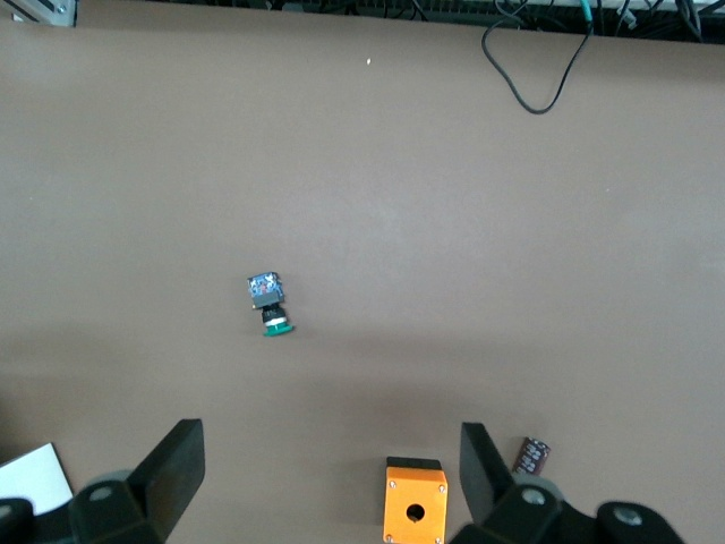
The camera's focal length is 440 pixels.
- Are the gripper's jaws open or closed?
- Open
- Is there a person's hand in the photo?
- No, there isn't.
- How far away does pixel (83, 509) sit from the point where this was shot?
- About 0.100 meters.
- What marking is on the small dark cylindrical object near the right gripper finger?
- It has pale printed lettering on its dark surface.
